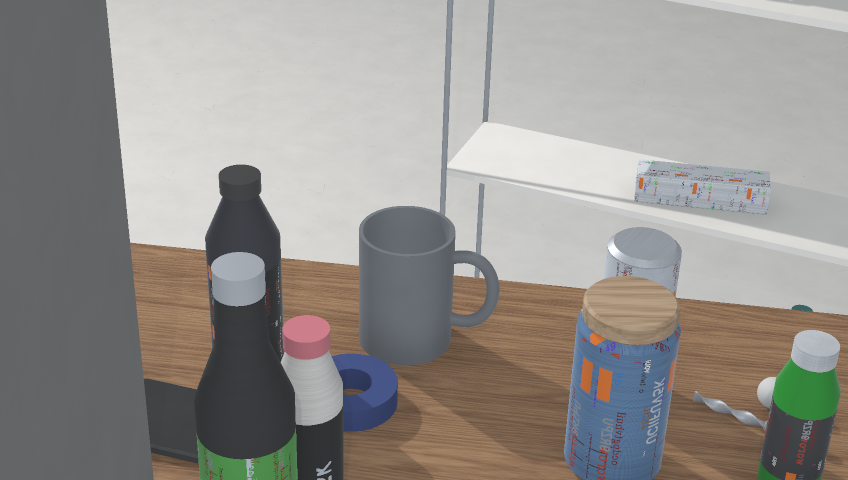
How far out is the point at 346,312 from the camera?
116.8cm

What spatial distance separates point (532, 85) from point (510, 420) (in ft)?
6.468

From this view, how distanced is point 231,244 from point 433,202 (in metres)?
1.539

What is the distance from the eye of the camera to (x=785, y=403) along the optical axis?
954 mm

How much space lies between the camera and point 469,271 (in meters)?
2.355

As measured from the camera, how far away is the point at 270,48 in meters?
3.090

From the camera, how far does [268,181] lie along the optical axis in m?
2.594

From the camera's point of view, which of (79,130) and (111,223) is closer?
(79,130)

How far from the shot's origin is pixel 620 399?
3.095 feet

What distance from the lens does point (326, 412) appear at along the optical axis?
0.906 meters

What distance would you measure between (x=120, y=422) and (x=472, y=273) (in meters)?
1.515

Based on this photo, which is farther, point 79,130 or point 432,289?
point 432,289

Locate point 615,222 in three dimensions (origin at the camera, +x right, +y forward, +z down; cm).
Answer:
(33.7, 250.1, -3.1)

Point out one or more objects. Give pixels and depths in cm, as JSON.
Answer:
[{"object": "bottle", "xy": [802, 410], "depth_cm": 94.8}, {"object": "mug", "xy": [413, 285], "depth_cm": 106.9}]

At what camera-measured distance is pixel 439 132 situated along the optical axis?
9.104ft

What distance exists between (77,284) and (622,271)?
16.32 inches

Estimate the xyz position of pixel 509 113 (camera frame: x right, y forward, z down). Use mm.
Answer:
(172, 2852, -254)

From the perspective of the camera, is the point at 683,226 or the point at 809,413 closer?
the point at 809,413
